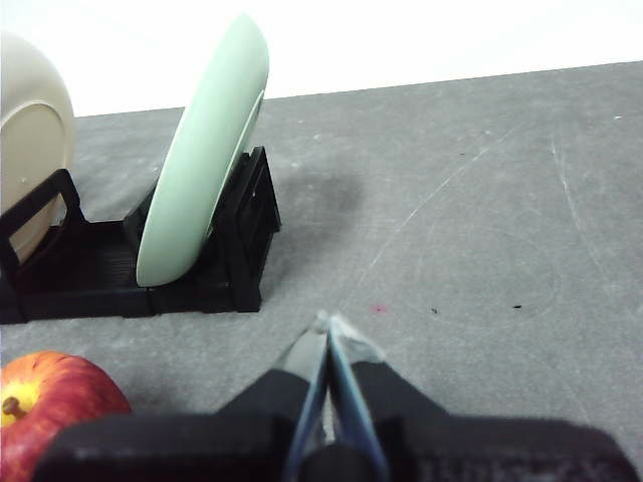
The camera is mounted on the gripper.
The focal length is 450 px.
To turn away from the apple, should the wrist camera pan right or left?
right
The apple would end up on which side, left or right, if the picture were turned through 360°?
left
